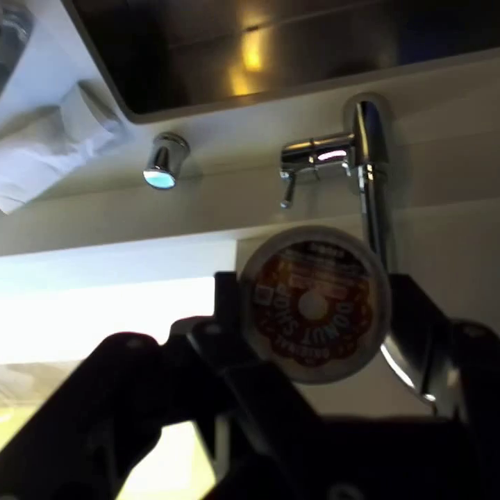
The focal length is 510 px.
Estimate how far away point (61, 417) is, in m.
0.092
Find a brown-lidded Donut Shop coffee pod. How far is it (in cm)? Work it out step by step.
Position in the image: (314, 275)
Edges: (313, 226), (319, 383)
Span in pixels = √((319 − 313)² + (383 − 226)²) = 157 px
Physical span ≈ 4.9 cm
Distance from the camera = focal length × physical span / span in pixels = 510 × 4.9 / 157 = 15.9 cm
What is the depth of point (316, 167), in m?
0.551
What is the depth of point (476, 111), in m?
0.584
